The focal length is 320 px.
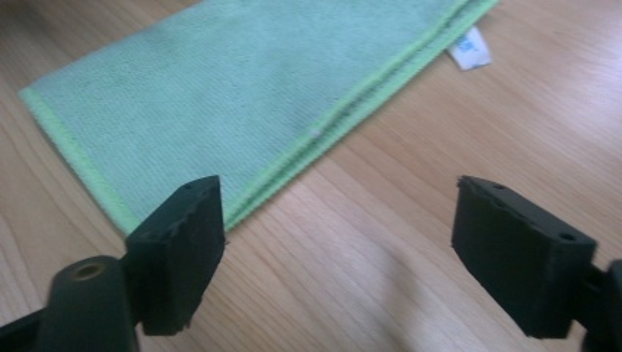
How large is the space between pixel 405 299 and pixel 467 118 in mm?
100

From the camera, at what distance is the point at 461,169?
15.1 centimetres

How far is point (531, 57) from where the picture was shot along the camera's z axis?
0.622ft

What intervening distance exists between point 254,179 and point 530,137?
0.140 meters

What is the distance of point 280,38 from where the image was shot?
183 millimetres

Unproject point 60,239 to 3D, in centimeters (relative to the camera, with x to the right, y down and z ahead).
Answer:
(-10.3, 2.7, 13.1)

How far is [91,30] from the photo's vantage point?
19.4cm

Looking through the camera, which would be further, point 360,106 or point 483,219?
point 360,106

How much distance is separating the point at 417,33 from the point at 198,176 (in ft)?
0.481

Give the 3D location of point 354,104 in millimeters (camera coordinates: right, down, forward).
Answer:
(23, -36, 164)

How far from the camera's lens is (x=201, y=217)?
0.078 m

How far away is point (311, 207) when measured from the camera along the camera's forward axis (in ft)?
0.461

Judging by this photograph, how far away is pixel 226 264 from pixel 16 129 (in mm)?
129

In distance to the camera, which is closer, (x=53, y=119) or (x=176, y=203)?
(x=176, y=203)

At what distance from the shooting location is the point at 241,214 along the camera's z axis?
0.448 ft

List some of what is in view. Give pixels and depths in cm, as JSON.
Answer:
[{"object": "cloth", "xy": [242, 94], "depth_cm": 16.7}, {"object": "tag", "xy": [470, 50], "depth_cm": 18.8}]

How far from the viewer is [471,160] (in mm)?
154

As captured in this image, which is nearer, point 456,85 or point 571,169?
point 571,169
